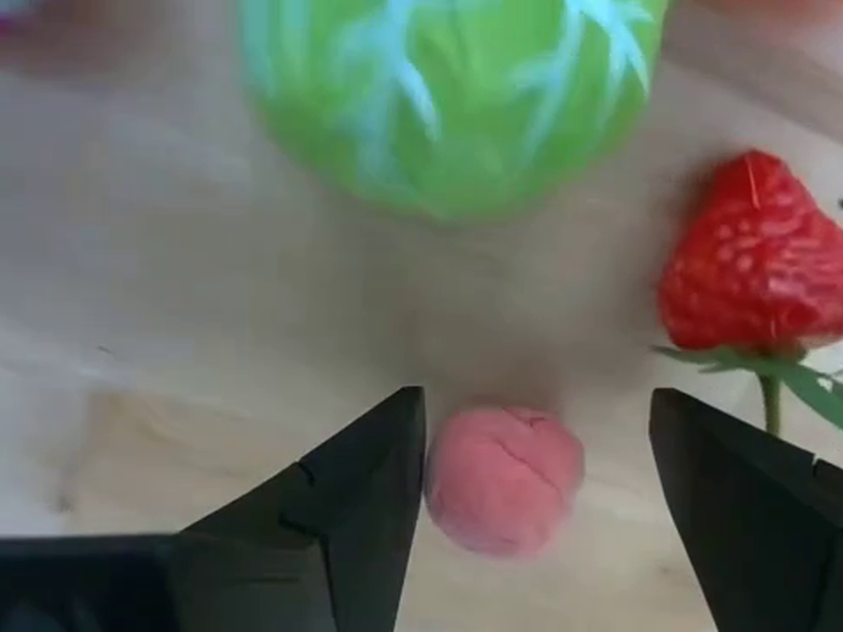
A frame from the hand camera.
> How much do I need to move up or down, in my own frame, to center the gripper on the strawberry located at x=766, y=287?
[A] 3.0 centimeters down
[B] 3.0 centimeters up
B
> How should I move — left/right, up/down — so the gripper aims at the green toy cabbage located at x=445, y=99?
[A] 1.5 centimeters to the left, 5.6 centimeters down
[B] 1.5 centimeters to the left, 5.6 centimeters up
B
